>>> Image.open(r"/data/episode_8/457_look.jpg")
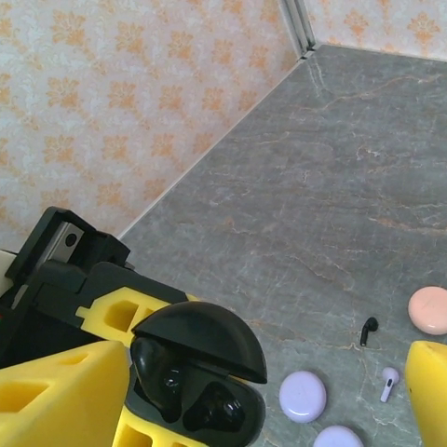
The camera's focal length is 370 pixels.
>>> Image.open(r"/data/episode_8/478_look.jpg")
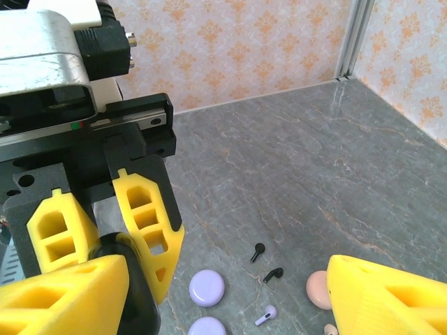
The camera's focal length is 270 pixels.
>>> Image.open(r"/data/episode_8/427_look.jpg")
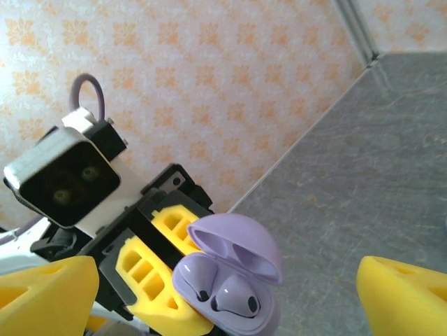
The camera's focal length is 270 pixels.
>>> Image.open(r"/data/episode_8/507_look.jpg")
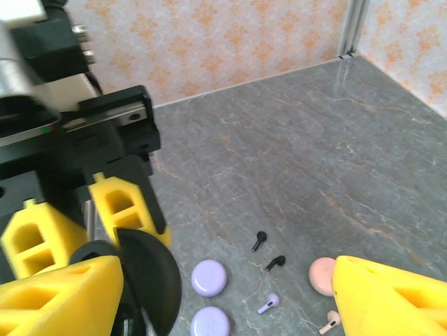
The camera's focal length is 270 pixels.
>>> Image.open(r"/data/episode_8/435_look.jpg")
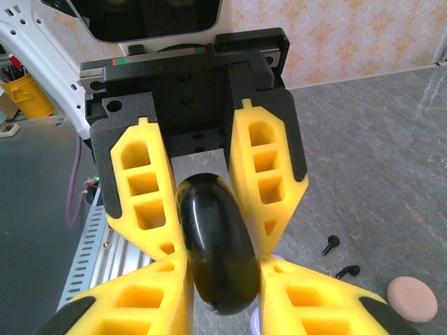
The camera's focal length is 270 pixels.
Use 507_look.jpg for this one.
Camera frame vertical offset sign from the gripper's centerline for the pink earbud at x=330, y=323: Down
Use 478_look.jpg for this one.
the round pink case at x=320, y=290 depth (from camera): 36 cm
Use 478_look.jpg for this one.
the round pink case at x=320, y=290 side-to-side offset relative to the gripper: Right: 13 cm
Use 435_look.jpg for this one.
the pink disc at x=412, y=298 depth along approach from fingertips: 15 cm
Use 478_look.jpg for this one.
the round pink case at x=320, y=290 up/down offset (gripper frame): Down: 24 cm
